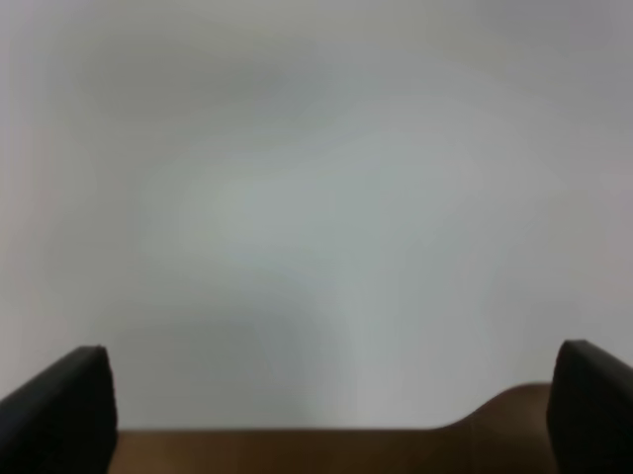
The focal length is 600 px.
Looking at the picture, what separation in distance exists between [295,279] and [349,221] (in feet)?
0.151

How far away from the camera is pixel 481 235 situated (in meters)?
0.345

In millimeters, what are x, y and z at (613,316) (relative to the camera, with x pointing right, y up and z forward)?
(167, -47, 341)

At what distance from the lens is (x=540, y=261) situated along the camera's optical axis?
344 mm

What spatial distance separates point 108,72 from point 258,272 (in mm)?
147

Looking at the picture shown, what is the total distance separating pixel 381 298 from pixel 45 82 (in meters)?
0.234

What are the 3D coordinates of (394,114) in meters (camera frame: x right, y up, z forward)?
(0.046, 0.070, 0.352)

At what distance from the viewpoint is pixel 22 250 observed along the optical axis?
35.1 cm

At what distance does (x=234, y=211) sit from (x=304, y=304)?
0.067m

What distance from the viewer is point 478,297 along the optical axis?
34.3 cm

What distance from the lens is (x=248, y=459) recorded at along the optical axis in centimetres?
34.1

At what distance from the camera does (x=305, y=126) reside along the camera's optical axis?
13.86 inches

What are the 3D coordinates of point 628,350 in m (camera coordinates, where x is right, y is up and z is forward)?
(0.175, -0.065, 0.340)

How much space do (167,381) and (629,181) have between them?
11.27 inches

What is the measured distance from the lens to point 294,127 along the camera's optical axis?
0.352 m

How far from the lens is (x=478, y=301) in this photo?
0.343 meters

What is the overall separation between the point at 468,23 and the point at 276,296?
7.69 inches

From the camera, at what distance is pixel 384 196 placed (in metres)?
0.348
